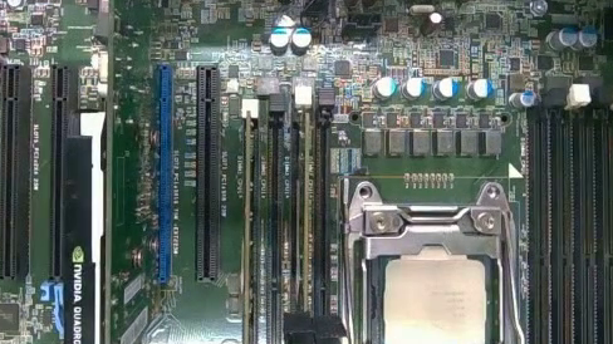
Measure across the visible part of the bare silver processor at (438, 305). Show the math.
Real span ≈ 4.4 cm
Endpoints: (383, 305), (486, 305)
Apparent span = 486 − 383 = 103 px
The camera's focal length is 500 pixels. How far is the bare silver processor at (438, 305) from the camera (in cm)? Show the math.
Distance from the camera = focal length × real span / apparent span = 500 × 4.4 / 103 = 21.4 cm
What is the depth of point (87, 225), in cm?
14.4
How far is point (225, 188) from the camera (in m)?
0.21
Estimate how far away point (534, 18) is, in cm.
22.0
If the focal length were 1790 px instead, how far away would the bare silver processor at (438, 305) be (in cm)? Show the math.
Distance from the camera = focal length × real span / apparent span = 1790 × 4.4 / 103 = 76.5 cm
